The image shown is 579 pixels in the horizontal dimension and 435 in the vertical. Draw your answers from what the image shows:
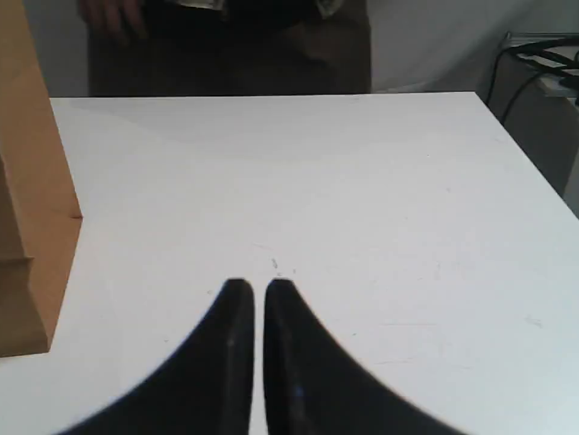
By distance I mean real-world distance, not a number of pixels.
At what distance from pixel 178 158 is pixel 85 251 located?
158 millimetres

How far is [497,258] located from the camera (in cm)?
42.6

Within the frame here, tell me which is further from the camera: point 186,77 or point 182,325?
point 186,77

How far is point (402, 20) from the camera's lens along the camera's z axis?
110.4 centimetres

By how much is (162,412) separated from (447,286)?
1.175 ft

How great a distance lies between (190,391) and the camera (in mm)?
72

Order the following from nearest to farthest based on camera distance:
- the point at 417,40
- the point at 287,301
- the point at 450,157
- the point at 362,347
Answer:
the point at 287,301, the point at 362,347, the point at 450,157, the point at 417,40

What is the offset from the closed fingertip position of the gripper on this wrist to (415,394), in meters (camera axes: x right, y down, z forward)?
(0.078, 0.078, 0.204)

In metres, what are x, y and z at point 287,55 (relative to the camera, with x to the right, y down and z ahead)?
(-0.002, -0.219, 0.732)

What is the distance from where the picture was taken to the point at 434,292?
1.297ft

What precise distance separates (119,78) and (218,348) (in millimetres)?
757

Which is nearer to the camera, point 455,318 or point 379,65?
point 455,318

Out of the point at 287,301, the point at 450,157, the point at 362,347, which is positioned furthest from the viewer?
the point at 450,157

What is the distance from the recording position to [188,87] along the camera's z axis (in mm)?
750

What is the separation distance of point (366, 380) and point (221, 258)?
1.142ft

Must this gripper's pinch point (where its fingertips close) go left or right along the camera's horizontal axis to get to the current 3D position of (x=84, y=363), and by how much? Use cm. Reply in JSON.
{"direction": "left", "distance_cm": 11.9}

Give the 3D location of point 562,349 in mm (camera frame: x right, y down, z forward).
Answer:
(167, 80, 356)

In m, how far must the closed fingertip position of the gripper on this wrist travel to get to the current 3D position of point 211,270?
0.292

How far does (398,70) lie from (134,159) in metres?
0.782

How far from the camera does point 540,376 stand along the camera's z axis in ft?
1.111

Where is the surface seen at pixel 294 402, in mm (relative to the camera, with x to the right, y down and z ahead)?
(1, 23, 71)

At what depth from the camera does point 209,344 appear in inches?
3.43

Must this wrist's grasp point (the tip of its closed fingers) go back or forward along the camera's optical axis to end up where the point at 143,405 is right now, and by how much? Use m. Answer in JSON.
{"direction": "back", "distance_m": 0.054}

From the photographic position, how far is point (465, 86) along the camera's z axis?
1226 mm

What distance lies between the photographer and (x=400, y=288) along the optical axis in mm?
398

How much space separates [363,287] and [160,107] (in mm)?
376

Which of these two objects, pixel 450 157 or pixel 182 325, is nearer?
pixel 182 325
